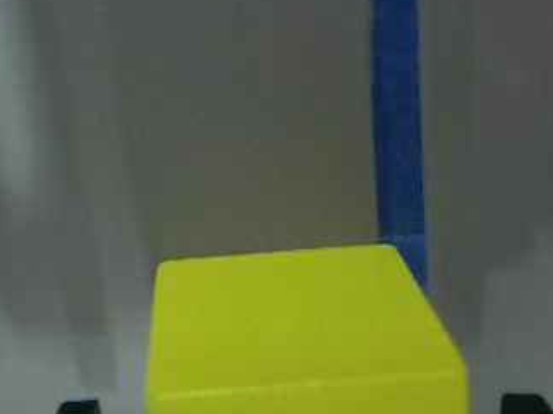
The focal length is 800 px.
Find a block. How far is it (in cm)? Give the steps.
Position in the image: (309, 387)
Opposite edges: (148, 398), (466, 398)
Apparent size = 466 - 148 = 318 px
Real size ≈ 4.9 cm
Depth = focal length × real size / apparent size = 800 × 4.9 / 318 = 12.3 cm
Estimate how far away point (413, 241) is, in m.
0.170
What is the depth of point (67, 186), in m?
0.162
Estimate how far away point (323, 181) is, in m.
0.165
